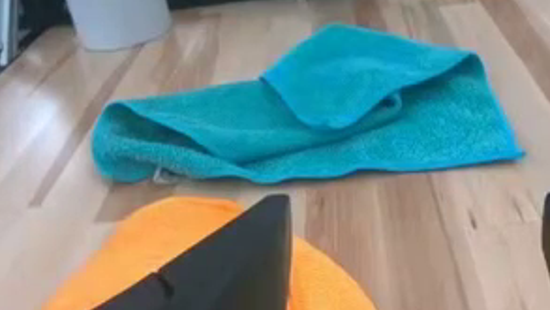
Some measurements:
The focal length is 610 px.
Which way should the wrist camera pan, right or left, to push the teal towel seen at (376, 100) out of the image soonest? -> left
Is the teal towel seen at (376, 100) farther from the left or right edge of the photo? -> left
